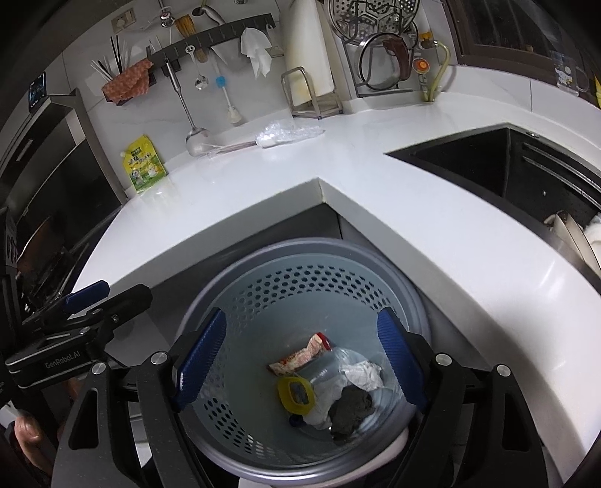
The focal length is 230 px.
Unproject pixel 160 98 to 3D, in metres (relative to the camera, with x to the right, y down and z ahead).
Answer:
(-0.461, -0.513, 0.514)

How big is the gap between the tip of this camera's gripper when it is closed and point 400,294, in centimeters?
11.0

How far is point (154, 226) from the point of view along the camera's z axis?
0.316m

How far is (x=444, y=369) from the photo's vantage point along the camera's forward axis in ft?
0.206

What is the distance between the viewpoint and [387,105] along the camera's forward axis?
0.533 meters

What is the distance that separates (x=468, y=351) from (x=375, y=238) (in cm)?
12.6

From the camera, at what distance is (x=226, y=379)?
0.918 feet

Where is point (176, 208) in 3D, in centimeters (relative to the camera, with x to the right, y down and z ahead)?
(-20.9, -8.0, 34.0)

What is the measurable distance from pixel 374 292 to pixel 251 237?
0.162 metres

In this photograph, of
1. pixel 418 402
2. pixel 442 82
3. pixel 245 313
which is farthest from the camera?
pixel 442 82

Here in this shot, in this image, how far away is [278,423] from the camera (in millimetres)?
314

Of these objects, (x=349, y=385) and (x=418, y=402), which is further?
(x=349, y=385)

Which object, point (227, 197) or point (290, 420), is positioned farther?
point (290, 420)

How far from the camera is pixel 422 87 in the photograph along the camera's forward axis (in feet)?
1.642

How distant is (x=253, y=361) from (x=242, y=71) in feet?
2.685

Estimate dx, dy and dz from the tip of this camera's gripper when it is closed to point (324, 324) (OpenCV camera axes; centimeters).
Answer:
(3.7, 7.9, 24.6)

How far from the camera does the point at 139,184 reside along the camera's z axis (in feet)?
2.016

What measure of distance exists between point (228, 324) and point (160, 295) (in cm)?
10.5

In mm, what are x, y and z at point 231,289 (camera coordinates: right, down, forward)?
(-92, 44, 293)

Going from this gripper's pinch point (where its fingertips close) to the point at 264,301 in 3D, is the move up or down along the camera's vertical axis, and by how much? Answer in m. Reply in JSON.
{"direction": "down", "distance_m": 0.030}

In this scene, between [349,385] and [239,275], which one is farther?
[349,385]

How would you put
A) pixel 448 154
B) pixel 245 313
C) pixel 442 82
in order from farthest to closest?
pixel 442 82, pixel 245 313, pixel 448 154

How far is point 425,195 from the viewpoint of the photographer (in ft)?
0.590

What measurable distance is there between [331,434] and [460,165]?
0.432 meters

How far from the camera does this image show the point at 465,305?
109mm

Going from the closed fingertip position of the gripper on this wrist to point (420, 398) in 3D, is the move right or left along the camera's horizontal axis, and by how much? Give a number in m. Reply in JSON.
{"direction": "right", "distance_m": 0.040}

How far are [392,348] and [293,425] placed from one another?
1.148 feet
